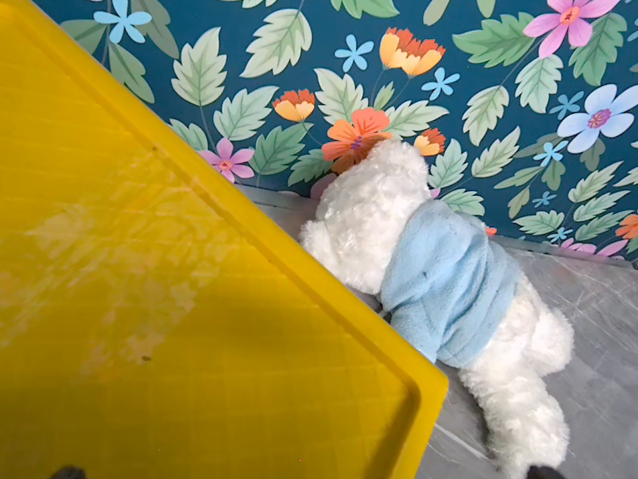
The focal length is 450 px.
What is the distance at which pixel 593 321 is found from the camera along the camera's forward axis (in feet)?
1.928

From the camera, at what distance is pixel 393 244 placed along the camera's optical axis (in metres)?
0.383

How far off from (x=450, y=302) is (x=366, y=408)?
0.273m

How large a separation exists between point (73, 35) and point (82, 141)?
268mm

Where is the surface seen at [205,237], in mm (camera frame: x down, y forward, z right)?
(-1, 131, -33)

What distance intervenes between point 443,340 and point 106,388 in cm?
33.0

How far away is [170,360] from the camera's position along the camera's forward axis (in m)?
0.108

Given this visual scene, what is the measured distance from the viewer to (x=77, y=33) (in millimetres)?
337

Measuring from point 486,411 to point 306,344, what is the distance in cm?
33.6

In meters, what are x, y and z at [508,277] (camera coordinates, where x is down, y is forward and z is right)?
(0.030, 0.380, 0.159)

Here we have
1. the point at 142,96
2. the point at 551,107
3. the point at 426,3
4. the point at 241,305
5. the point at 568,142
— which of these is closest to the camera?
the point at 241,305

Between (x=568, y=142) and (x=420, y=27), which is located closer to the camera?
(x=420, y=27)

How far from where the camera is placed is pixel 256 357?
118mm

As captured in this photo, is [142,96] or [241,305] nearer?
[241,305]

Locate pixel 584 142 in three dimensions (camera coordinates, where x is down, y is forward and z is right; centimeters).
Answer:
(-10.5, 51.8, 30.5)

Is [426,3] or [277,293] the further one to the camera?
[426,3]

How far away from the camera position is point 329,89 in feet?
1.348

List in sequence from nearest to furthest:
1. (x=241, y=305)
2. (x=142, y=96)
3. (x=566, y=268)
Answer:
(x=241, y=305) < (x=142, y=96) < (x=566, y=268)

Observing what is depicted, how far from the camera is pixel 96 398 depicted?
0.097 metres

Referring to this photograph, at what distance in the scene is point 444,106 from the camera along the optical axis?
1.463 feet

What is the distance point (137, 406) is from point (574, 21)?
449 mm

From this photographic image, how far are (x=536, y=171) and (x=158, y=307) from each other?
53.5 cm

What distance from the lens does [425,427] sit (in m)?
0.129
